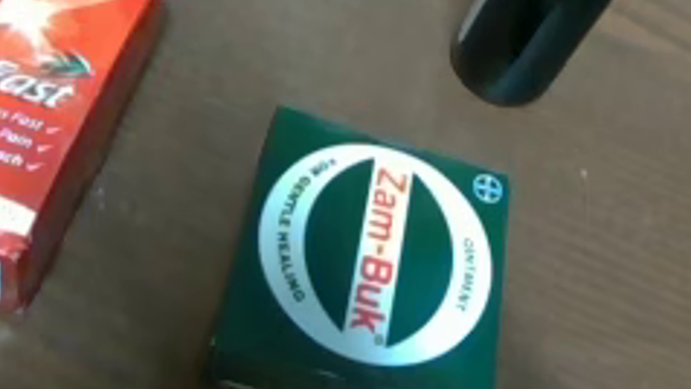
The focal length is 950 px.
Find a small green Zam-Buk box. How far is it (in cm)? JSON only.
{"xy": [364, 285], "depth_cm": 21.1}
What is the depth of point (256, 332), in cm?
19.8
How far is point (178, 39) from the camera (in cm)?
26.8
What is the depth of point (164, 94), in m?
0.255
